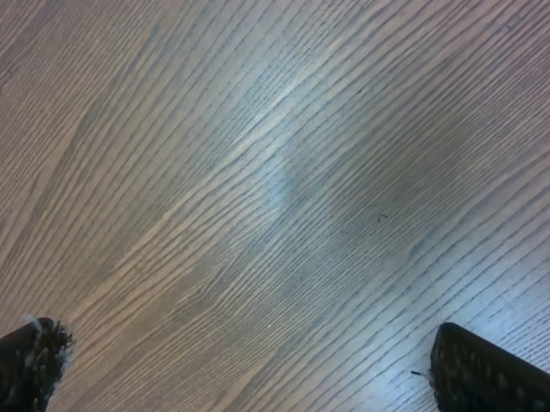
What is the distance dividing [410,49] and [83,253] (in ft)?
1.148

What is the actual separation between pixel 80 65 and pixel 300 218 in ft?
0.802

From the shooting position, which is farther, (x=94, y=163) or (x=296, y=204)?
(x=94, y=163)

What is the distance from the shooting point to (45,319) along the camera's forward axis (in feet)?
1.269

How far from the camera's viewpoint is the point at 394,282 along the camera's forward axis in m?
0.321

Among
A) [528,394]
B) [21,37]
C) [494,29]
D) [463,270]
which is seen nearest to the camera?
[528,394]

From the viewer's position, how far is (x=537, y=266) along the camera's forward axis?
30.1 centimetres

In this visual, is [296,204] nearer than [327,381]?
Yes

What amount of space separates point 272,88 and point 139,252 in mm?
198

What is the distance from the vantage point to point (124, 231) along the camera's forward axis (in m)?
0.353

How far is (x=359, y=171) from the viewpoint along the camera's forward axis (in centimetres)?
30.9

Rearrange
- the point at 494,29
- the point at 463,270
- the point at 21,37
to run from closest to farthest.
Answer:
the point at 494,29 < the point at 463,270 < the point at 21,37

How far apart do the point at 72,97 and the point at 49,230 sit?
0.137 metres

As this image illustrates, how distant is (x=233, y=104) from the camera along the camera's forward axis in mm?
315

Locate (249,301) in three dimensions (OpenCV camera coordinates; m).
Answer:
(-0.024, 0.089, 0.346)

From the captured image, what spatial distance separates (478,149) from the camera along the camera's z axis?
0.961ft

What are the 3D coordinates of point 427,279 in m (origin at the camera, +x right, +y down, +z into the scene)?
(0.127, 0.062, 0.316)

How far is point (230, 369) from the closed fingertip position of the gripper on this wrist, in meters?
0.297

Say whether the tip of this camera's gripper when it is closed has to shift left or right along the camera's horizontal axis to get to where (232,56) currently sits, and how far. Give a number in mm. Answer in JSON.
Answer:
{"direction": "left", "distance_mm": 30}

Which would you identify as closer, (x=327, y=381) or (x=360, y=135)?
(x=360, y=135)

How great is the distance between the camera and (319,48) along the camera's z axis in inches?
11.70

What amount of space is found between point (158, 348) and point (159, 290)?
0.209 ft

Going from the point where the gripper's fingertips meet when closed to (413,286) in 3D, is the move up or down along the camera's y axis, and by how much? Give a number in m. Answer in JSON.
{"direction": "down", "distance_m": 0.034}

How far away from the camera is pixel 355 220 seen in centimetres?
31.7

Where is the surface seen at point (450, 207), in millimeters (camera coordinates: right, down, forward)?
(140, 1, 304)

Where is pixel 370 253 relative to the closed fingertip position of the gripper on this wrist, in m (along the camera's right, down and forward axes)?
(0.086, 0.006, 0.225)

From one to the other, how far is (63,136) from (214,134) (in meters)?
0.153
